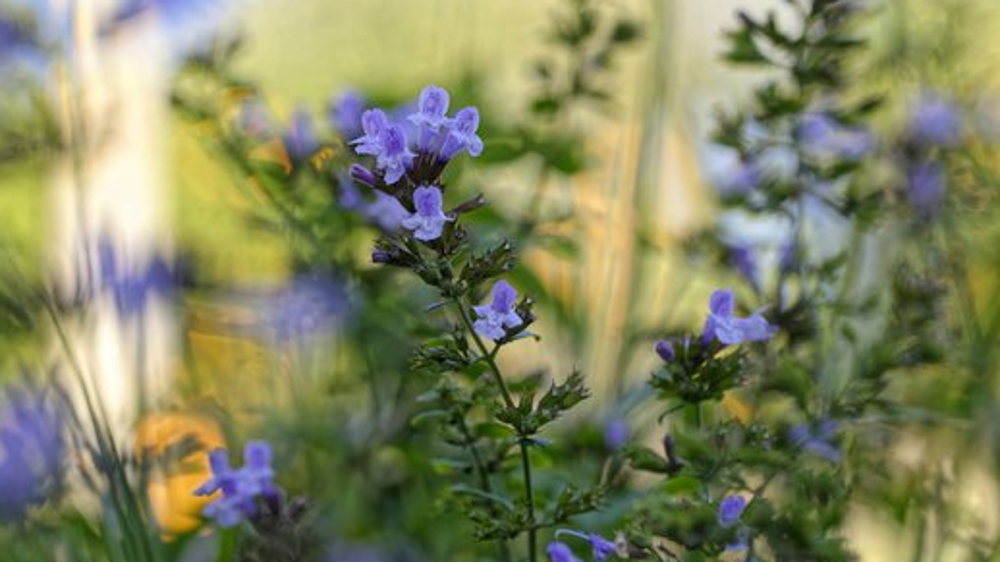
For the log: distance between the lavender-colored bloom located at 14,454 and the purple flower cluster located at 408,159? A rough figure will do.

150 millimeters

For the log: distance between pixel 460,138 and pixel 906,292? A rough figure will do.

172 millimeters

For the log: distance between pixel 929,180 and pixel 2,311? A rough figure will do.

294 millimeters

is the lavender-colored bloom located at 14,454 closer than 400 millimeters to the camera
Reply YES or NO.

NO

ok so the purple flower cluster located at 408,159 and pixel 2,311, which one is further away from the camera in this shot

pixel 2,311

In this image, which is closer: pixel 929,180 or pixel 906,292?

pixel 906,292

